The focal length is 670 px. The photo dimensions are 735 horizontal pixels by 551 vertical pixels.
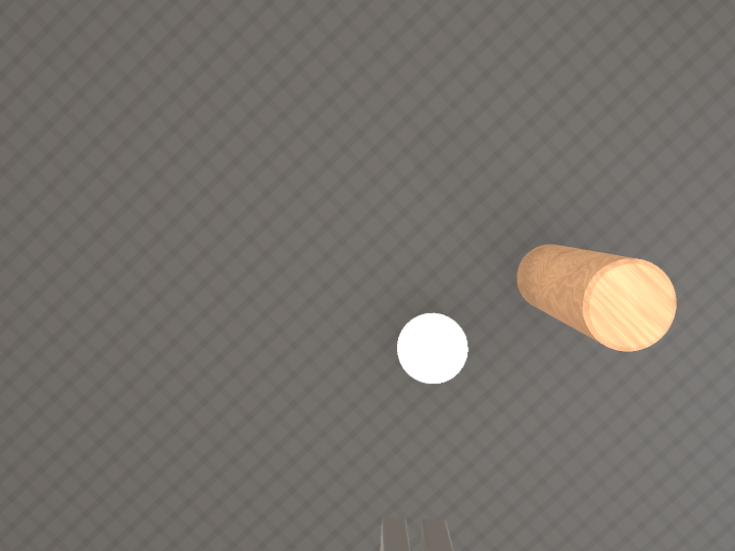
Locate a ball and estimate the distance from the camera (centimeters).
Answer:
[432, 348], 25.5 centimeters

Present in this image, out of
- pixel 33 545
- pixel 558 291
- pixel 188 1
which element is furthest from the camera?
pixel 33 545

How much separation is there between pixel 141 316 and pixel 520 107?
0.18 metres

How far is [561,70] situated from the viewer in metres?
0.27

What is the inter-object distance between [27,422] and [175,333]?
0.07 m

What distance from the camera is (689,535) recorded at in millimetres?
293

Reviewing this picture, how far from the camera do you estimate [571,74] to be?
273mm

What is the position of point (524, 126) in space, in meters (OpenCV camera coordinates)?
(0.064, -0.061, 0.275)

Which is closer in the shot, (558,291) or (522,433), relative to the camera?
(558,291)

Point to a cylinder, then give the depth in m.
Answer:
(599, 294), 0.195 m

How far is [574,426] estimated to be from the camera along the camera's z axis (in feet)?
0.94

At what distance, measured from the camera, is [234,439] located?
28.7cm

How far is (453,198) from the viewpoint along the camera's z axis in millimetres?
278

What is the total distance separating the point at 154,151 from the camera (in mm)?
275

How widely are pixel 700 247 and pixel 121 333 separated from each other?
0.803ft

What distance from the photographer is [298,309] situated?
0.28m

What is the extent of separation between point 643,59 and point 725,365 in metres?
0.13

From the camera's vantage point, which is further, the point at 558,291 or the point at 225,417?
the point at 225,417

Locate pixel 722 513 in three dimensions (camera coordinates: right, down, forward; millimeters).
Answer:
(154, 104, 292)
